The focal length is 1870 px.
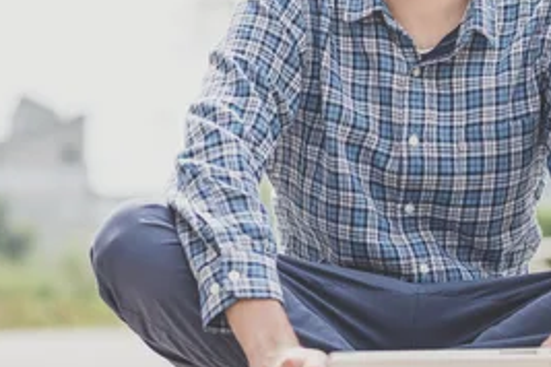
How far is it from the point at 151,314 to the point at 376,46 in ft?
2.76

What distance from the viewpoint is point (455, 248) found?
4431 millimetres

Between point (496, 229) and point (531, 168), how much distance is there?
17 cm

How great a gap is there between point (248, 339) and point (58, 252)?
33.8 metres

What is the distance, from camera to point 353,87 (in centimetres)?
438

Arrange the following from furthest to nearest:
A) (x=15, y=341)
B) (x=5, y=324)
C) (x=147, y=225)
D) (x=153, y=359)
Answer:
(x=5, y=324), (x=15, y=341), (x=153, y=359), (x=147, y=225)

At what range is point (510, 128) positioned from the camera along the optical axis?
14.4ft

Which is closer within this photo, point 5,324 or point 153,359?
point 153,359

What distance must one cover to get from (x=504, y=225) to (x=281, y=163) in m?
0.55

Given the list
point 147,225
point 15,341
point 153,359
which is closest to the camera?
point 147,225

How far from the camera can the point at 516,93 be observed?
4430mm

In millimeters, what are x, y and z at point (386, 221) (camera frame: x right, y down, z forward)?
(260, 89, 4356)

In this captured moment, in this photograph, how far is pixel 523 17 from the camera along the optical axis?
448 cm

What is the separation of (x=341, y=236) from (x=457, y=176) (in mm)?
303

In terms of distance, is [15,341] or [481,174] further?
[15,341]

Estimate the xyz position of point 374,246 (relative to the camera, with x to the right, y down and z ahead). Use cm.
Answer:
(23, 15, 431)

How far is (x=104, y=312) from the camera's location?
3175 centimetres

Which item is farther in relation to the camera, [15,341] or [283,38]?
[15,341]

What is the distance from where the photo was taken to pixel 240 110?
164 inches

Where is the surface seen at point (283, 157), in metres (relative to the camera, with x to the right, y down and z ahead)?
(0.02, -0.06, 4.49)

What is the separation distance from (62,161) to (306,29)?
43766 mm

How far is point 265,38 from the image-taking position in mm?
4327

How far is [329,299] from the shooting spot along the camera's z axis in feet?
13.9
